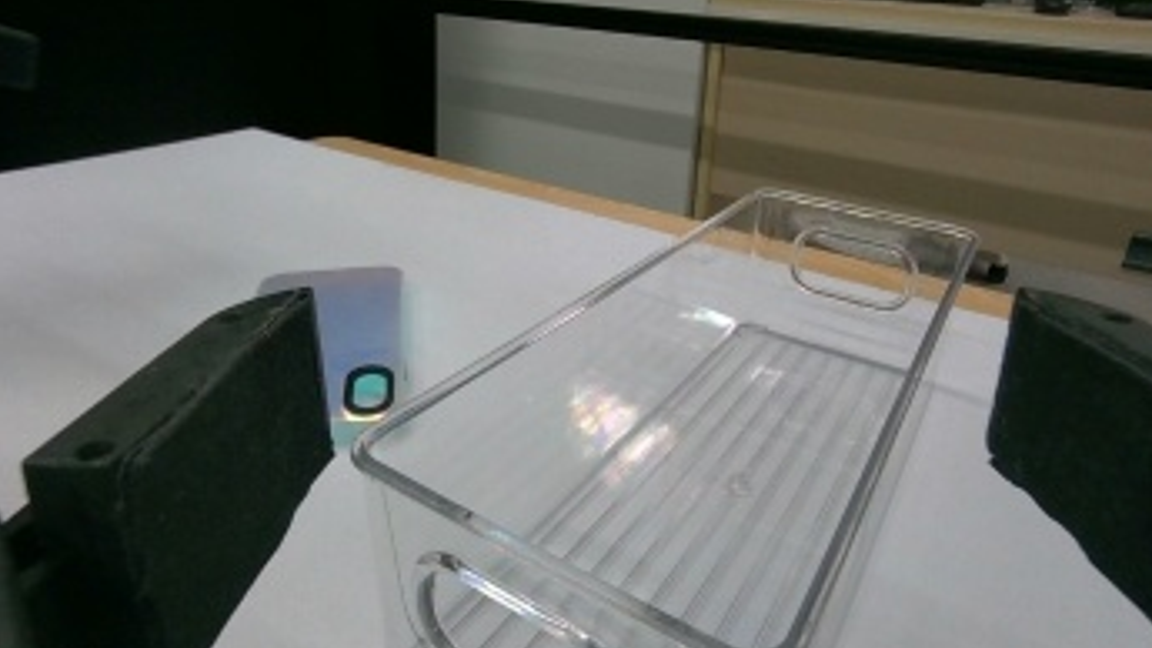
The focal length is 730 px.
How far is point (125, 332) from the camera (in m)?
0.336
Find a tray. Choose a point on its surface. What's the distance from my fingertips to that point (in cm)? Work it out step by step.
Where the fingertips would meet: pixel (649, 311), depth ~ 11.2 cm
Tray: pixel (636, 479), depth ~ 25.6 cm
Ahead = object depth - fingertip depth = 25.6 - 11.2 = 14.4 cm
Right of the fingertips ~ 0.7 cm
Down from the fingertips ~ 6.8 cm
Distance = sqrt(ahead**2 + right**2 + down**2) = sqrt(14.4**2 + 0.7**2 + 6.8**2) = 15.9 cm
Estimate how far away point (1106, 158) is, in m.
1.203
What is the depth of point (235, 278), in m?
0.396
